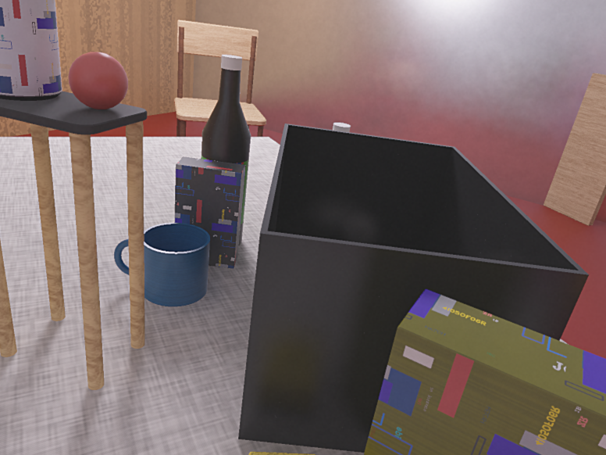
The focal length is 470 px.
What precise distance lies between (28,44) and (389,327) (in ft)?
1.25

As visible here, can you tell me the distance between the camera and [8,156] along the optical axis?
1034 mm

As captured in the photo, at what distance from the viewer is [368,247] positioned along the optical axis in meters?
0.36

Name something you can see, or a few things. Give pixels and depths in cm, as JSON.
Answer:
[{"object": "box", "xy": [212, 204], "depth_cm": 68.8}, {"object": "mug", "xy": [172, 269], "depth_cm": 60.1}, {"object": "ball", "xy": [98, 80], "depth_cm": 38.8}]

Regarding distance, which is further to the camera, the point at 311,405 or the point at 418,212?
the point at 418,212

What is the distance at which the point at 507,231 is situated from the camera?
503 mm

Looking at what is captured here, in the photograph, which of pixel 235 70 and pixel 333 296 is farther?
pixel 235 70

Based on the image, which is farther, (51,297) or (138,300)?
(51,297)

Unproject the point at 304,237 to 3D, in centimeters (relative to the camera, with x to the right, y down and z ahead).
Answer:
(0.2, 0.8, 36.4)

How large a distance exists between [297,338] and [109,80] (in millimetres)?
267

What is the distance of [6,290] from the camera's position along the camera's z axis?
1.575ft

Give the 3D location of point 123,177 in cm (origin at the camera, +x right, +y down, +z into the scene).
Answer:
(-38.4, -10.6, 101.3)

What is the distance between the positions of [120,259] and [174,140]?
742 mm

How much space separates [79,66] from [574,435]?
0.44 metres

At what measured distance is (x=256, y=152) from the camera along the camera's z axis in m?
1.31

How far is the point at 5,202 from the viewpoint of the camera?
83.3cm

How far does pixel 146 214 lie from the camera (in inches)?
34.07

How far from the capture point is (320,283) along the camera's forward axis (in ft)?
1.24
